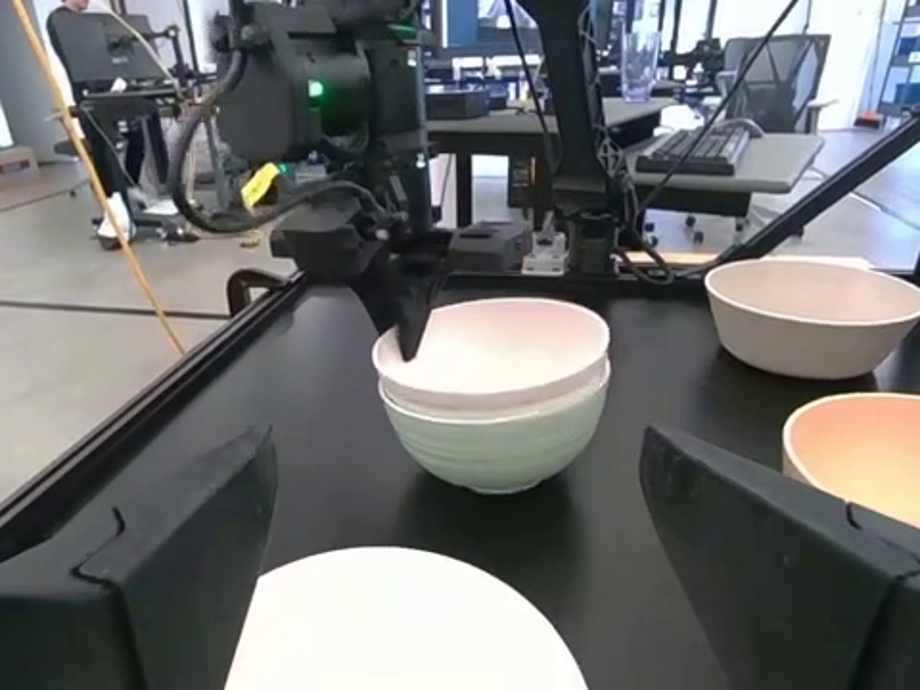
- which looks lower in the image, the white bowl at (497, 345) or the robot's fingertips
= the robot's fingertips
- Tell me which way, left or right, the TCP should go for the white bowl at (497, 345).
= right
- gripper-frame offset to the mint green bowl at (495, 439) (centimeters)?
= right: 4.1, down: 11.5 and forward: 22.2
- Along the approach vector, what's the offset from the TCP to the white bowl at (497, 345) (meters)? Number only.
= 0.345
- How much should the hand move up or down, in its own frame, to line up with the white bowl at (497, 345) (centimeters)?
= down: 10.1
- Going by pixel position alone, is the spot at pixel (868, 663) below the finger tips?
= yes
